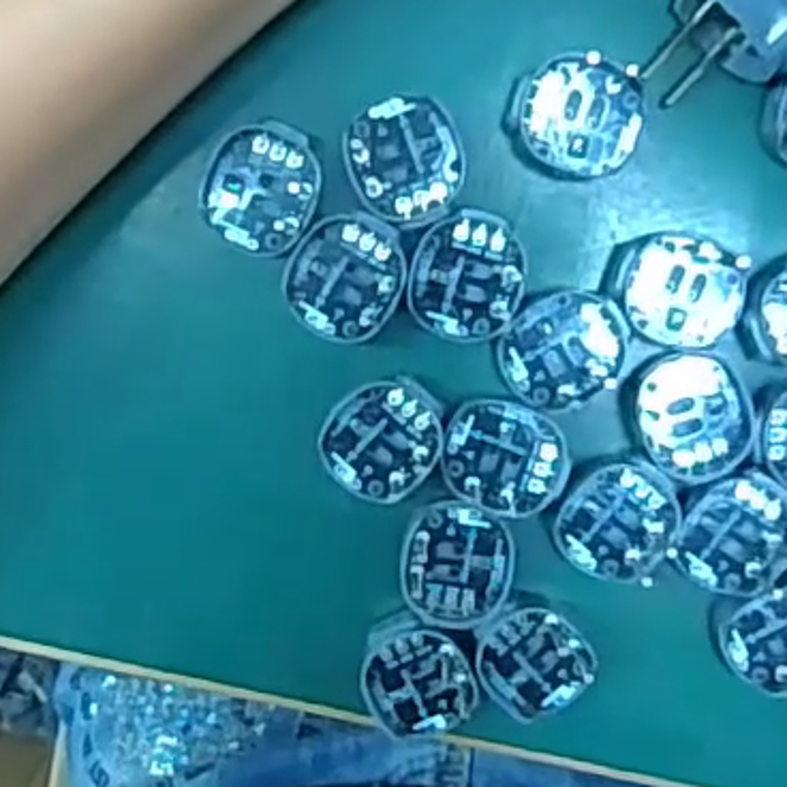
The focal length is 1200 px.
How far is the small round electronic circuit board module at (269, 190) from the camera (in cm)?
25.8
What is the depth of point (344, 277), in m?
0.258
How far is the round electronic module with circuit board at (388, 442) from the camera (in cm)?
26.6
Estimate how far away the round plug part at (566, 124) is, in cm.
25.9
